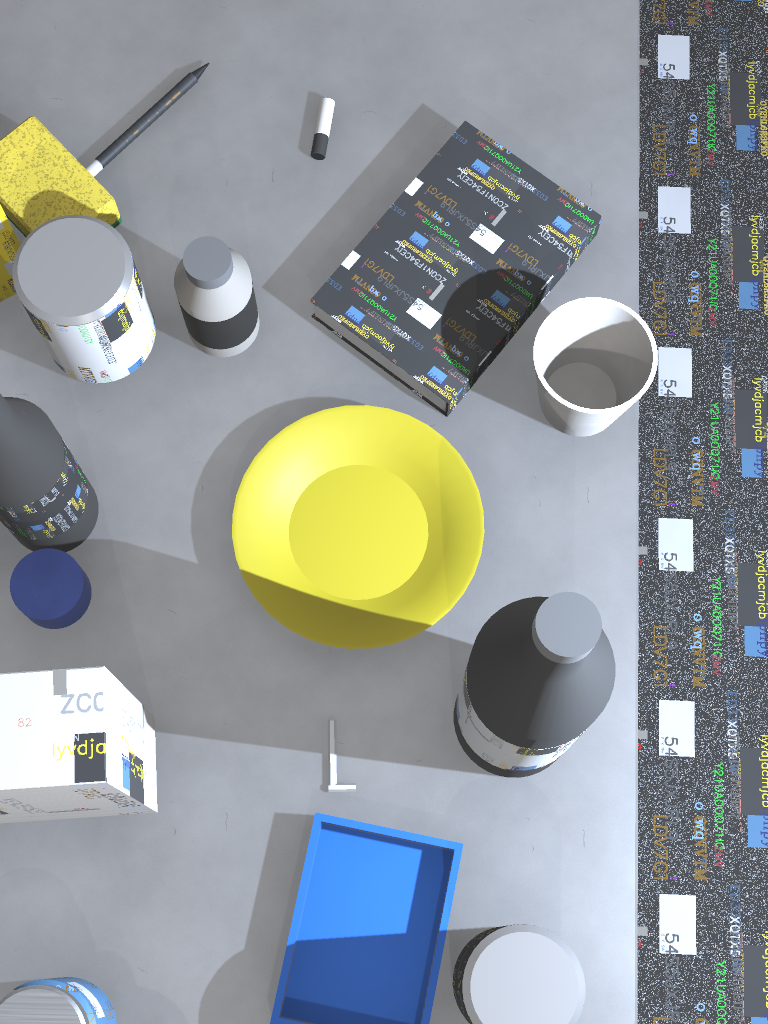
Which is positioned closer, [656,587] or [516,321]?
[516,321]

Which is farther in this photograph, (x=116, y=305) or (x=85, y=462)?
(x=85, y=462)

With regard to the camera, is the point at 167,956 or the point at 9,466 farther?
the point at 167,956

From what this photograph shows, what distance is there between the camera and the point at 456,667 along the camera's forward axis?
3.279ft

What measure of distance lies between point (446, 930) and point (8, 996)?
10.11 inches

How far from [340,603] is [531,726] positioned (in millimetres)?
241

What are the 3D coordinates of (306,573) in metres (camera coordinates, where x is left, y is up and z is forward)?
(0.050, -0.040, 1.012)

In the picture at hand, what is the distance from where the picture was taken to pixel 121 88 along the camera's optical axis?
1110 millimetres

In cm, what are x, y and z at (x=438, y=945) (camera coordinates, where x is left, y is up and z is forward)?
(-3.3, -26.0, 93.2)

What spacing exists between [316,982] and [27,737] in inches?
10.46

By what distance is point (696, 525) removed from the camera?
5.466ft

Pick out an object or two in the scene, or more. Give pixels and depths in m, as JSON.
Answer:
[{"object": "can", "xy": [519, 978], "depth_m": 0.832}]

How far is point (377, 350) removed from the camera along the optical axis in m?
1.028

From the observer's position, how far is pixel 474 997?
0.829 metres

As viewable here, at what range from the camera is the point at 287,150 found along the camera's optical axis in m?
1.097

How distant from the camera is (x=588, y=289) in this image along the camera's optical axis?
3.510 feet

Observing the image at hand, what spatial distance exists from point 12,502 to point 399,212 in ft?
1.106

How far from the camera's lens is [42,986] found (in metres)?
0.858
